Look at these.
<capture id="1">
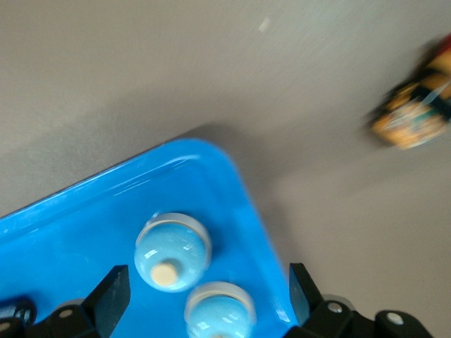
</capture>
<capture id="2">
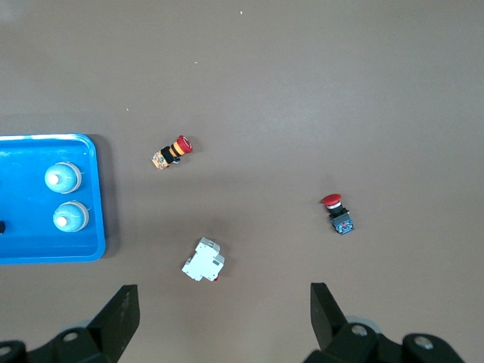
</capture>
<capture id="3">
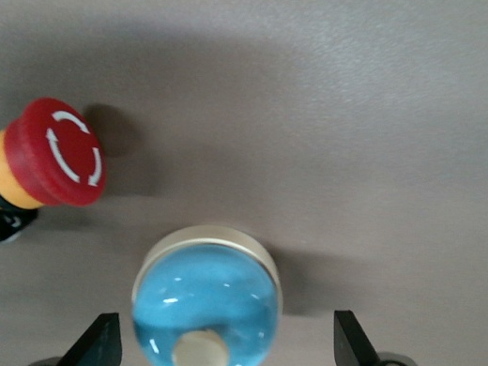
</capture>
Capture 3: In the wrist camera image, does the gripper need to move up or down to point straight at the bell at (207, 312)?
The answer is up.
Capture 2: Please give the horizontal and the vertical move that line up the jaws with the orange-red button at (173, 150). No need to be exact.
Shift it 12 centimeters left and 7 centimeters up.
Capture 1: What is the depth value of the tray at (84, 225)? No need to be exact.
Depth: 25 centimeters.
